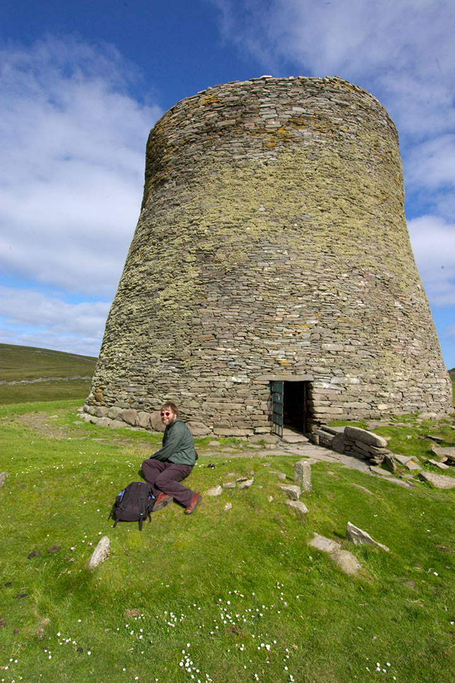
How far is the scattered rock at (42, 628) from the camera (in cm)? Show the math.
Edge pixels: (48, 617), (36, 636)
Actual span ≈ 22.9 cm
Span in the image = √((48 − 36)² + (636 − 617)²) = 22 px
Focal length ≈ 340 px
Depth = focal length × actual span / span in the image = 340 × 22.9 / 22 = 353.9 cm
